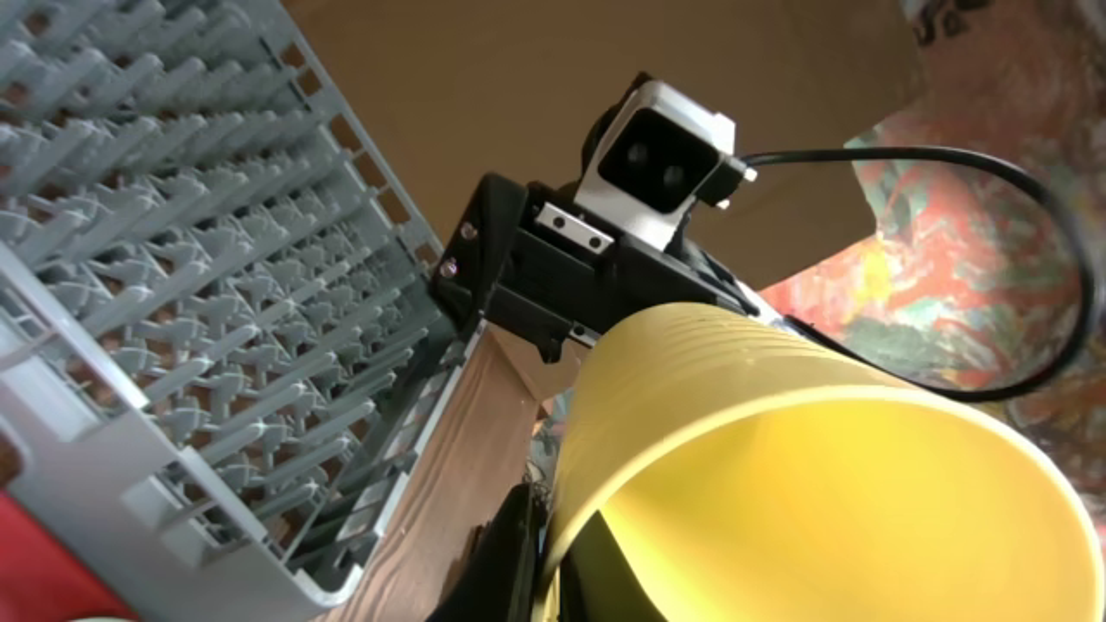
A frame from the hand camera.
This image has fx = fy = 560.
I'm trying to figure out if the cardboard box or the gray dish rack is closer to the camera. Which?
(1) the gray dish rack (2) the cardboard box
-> (1) the gray dish rack
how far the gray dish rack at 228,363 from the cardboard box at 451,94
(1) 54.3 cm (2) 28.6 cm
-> (1) 54.3 cm
